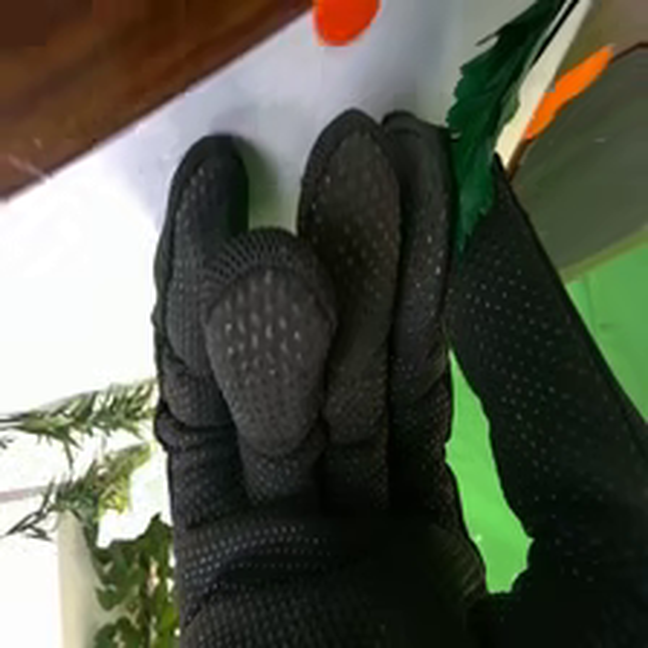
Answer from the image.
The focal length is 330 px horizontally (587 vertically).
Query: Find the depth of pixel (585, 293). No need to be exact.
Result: 125 centimetres
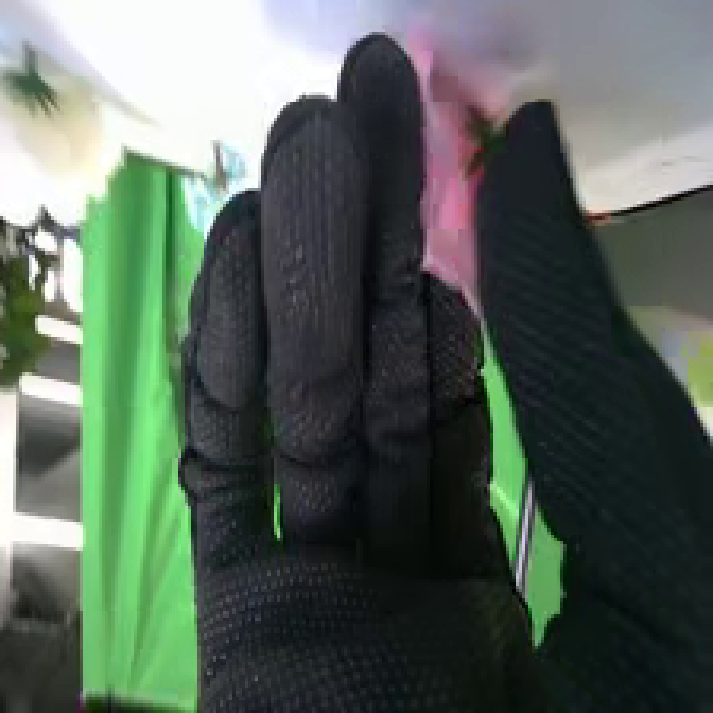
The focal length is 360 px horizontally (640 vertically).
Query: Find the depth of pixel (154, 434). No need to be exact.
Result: 118 centimetres
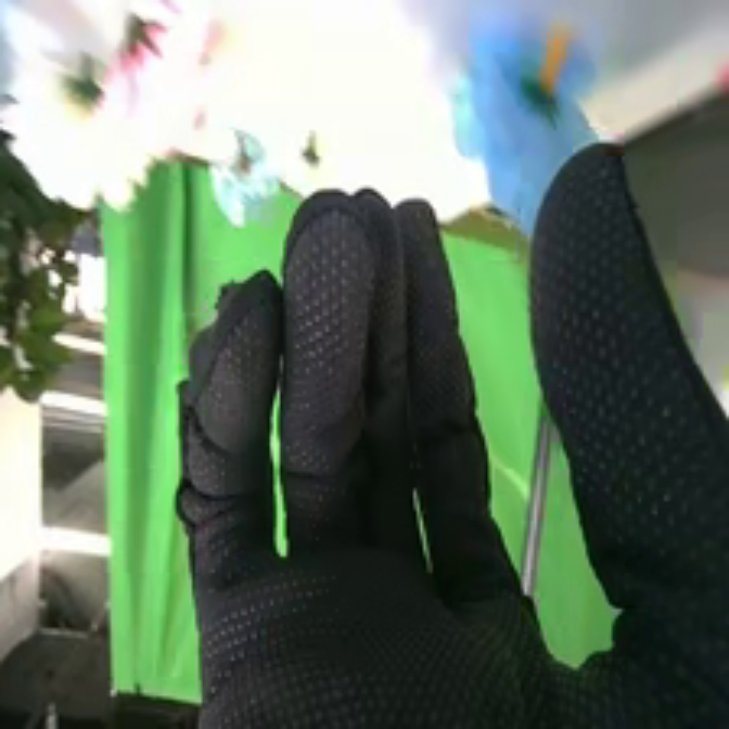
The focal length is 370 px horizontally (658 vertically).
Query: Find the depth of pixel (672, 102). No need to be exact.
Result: 13 centimetres
